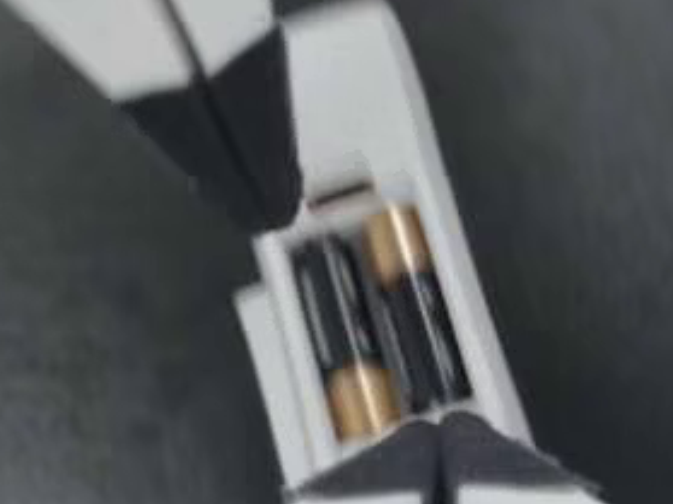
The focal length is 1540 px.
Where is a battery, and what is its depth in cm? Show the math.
Location: (358, 384)
Edges: (314, 344), (372, 329)
Apparent size = sqrt((372 - 314)^2 + (344 - 329)^2) = 60 px
Actual size: about 1.3 cm
Depth = focal length * actual size / apparent size = 1540 * 1.3 / 60 = 33.4 cm
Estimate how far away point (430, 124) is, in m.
0.367
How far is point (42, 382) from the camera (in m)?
0.362
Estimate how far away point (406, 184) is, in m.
0.333
